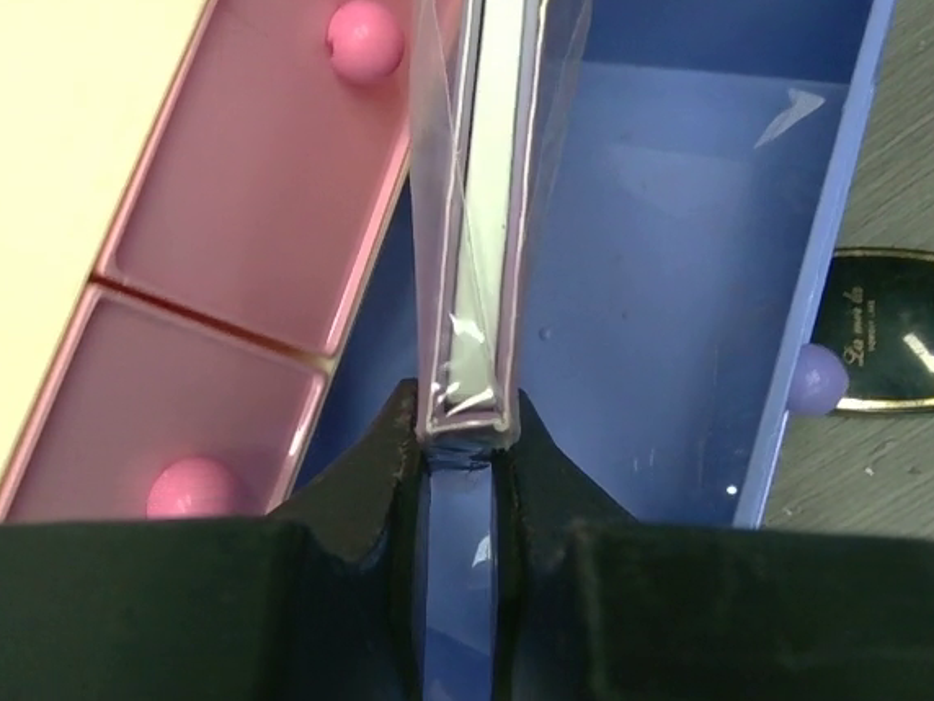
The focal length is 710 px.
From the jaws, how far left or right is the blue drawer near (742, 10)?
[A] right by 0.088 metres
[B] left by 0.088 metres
[A]
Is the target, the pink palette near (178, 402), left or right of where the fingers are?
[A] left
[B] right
[A]
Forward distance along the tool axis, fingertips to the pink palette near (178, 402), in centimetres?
0.6 centimetres.
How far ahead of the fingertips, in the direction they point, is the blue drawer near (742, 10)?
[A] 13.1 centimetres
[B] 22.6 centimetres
[A]
